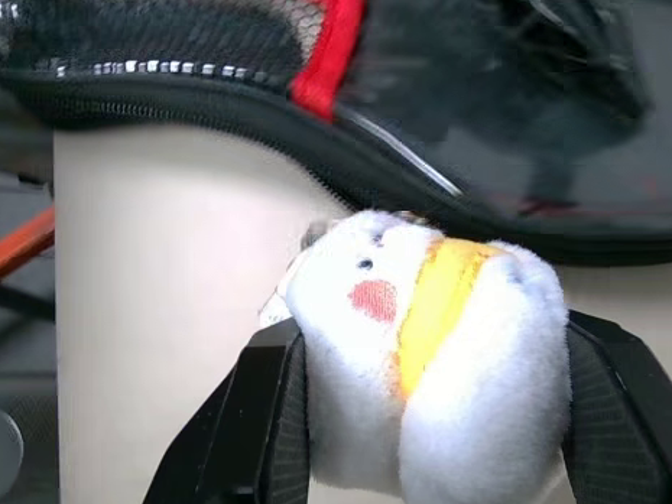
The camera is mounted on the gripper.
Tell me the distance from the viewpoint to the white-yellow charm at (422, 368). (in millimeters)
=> 80 mm
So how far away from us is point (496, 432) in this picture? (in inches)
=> 3.0 in
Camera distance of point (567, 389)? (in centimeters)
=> 8.1 cm
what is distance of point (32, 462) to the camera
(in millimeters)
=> 294 mm
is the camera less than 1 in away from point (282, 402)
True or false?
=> false
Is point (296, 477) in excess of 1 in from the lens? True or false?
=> true
